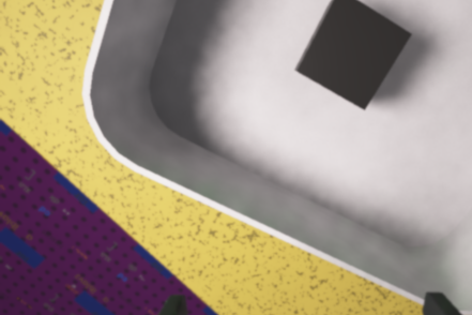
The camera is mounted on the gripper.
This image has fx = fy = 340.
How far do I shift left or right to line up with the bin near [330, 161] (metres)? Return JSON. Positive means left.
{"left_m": -0.028}

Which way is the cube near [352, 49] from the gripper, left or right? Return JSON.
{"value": "right"}

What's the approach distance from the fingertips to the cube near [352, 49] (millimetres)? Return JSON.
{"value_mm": 93}

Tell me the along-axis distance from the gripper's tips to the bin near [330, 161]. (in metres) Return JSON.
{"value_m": 0.130}

